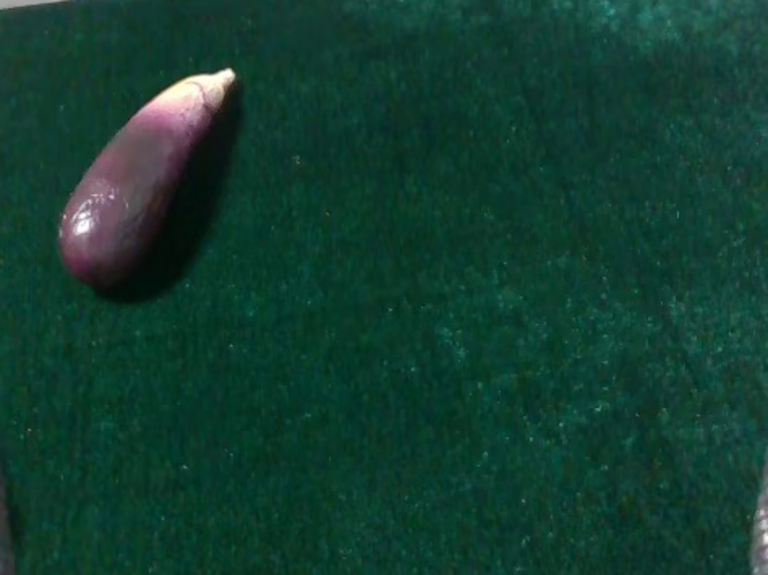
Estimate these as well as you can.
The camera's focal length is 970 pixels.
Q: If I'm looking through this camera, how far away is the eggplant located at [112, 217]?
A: 47.2 centimetres.
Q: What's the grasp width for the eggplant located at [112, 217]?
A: 4.1 centimetres.
